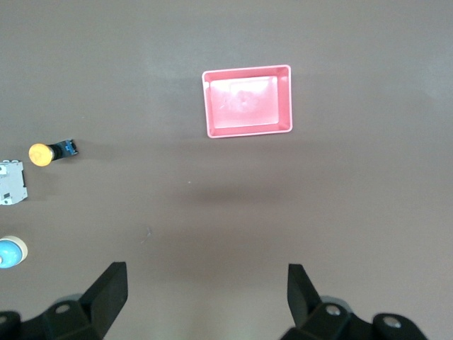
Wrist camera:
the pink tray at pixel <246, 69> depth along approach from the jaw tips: 31.0 centimeters
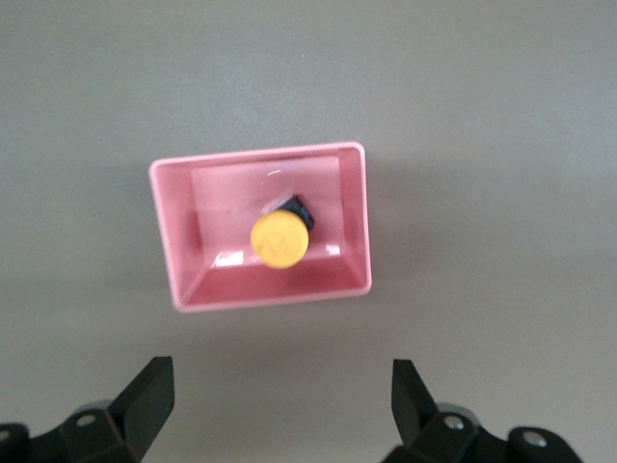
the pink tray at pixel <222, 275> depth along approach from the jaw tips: 16.1 centimeters
